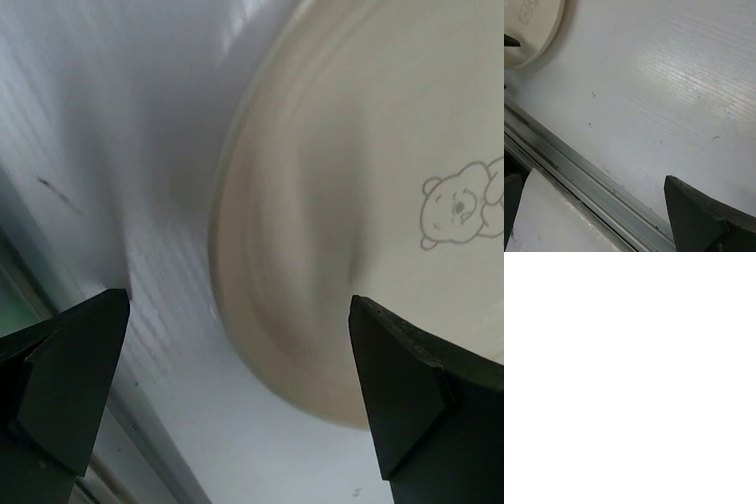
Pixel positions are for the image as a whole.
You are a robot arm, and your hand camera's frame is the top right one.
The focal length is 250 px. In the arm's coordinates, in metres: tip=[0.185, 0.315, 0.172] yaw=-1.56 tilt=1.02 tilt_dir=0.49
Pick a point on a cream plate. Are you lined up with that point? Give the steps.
Cream plate: pixel (525, 23)
Where the gripper would land if lowered straight down: (681, 166)
Gap right in the picture ≈ -0.253 m
Gap up in the picture ≈ 0.222 m
Picture right, in the arm's axes = (cos(yaw), sin(yaw)) = (cos(-1.56), sin(-1.56)) = (0.011, -1.000)
Picture up, in the arm's axes = (-sin(yaw), cos(yaw)) = (1.000, 0.011)
Move = gap right * picture right + gap up * picture up = -0.253 * (0.011, -1.000) + 0.222 * (1.000, 0.011) = (0.219, 0.255) m
Target = tip + move = (0.185, 0.315) + (0.219, 0.255) = (0.404, 0.570) m
Length of the move = sqrt(0.219^2 + 0.255^2) = 0.336 m
Lined up (within 0.02 m)? 0.336 >= 0.02, so no
